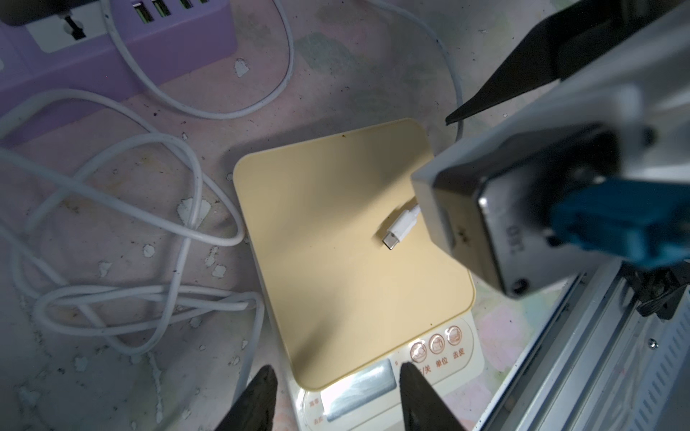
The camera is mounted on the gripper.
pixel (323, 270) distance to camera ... 132 mm
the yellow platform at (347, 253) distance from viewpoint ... 136 mm
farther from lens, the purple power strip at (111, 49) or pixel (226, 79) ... pixel (226, 79)
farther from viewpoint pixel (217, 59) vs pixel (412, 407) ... pixel (217, 59)
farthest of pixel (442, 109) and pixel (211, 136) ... pixel (442, 109)
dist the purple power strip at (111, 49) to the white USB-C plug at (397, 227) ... 169 mm
